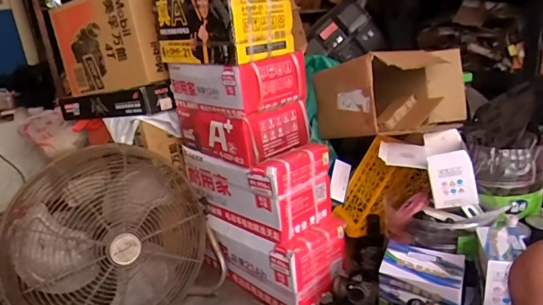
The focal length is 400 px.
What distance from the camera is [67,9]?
1228 millimetres

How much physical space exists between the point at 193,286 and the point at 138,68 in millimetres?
650

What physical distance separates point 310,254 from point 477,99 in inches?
34.26

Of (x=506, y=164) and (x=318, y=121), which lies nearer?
(x=506, y=164)

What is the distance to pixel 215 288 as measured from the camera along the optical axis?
118.6 centimetres

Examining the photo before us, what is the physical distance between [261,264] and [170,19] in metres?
0.686

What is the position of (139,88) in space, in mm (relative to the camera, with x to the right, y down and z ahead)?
(-376, -181, 1146)

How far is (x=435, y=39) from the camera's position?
8.803 feet

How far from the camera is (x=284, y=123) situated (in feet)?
3.460

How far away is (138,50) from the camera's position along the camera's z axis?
113.5 centimetres

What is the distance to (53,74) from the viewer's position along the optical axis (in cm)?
187.3

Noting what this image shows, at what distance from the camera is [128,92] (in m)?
1.180

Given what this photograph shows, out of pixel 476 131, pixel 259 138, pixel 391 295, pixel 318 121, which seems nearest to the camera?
pixel 391 295

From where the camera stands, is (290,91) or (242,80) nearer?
(242,80)

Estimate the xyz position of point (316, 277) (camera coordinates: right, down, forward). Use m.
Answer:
(0.117, 0.324, 1.046)

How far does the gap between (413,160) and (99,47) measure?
95.1 cm

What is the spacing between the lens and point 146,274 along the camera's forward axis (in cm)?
97.3

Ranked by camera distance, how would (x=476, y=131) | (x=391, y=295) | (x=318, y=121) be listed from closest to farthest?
(x=391, y=295) < (x=476, y=131) < (x=318, y=121)

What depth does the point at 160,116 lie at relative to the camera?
1.197m

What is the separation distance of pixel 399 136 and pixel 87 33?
3.163ft

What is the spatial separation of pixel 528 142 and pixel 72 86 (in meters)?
1.371

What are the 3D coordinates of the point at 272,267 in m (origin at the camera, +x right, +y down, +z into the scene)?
(0.003, 0.294, 1.036)

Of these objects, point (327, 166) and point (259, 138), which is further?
point (327, 166)
